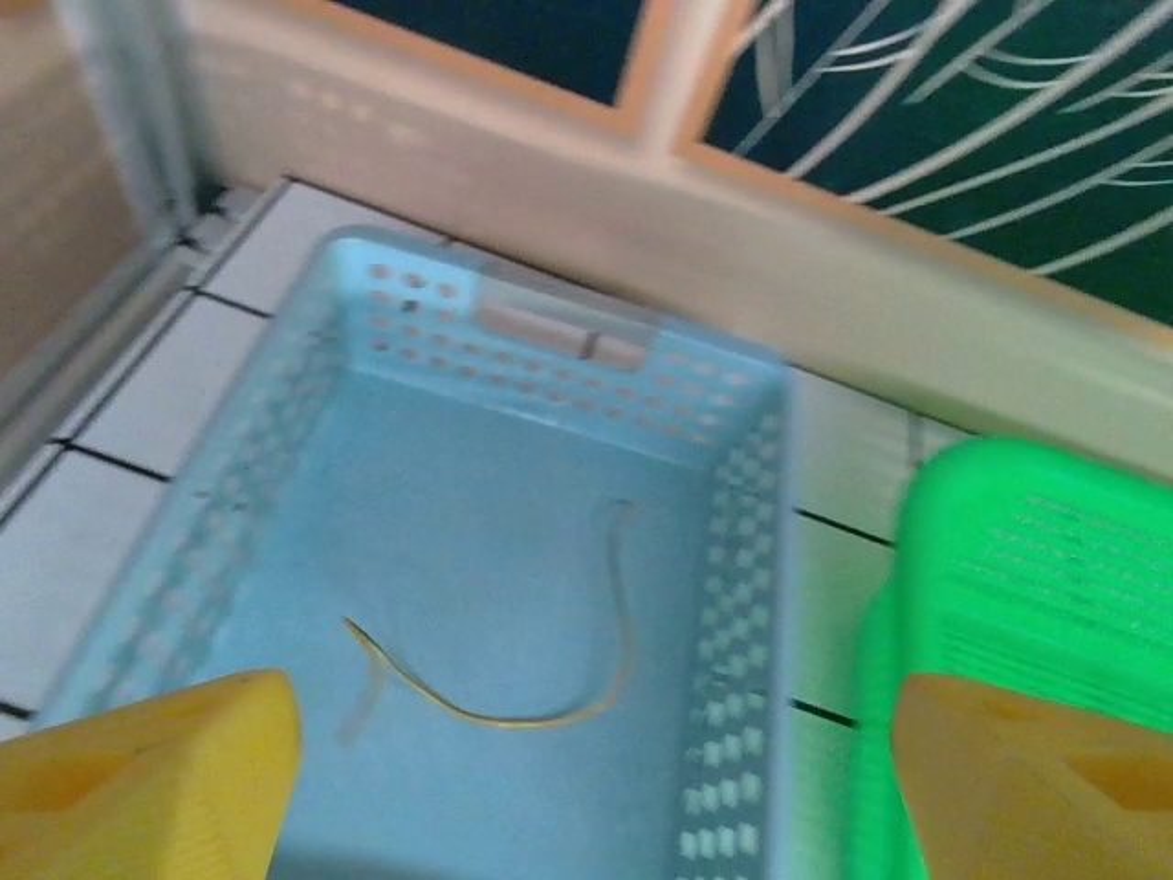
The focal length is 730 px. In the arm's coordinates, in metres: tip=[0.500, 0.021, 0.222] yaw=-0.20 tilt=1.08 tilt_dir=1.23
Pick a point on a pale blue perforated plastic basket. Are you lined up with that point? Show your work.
Pale blue perforated plastic basket: at (550, 358)
Where the gripper would land if it went straight down: (448, 852)
Offset right in the image ≈ 0.023 m
Offset up in the image ≈ 0.195 m
Image right, in the arm's axes = (cos(yaw), sin(yaw)) = (cos(-0.20), sin(-0.20)) = (0.980, -0.199)
Image up, in the arm's axes = (-sin(yaw), cos(yaw)) = (0.199, 0.980)
Move = offset right × image right + offset up × image up = 0.023 × (0.980, -0.199) + 0.195 × (0.199, 0.980) = (0.061, 0.187) m
Goal = tip + move = (0.500, 0.021) + (0.061, 0.187) = (0.561, 0.208) m
Distance to move = √(0.061² + 0.187²) = 0.197 m
Lined up (within 0.02 m)? 0.197 ≥ 0.02, so no
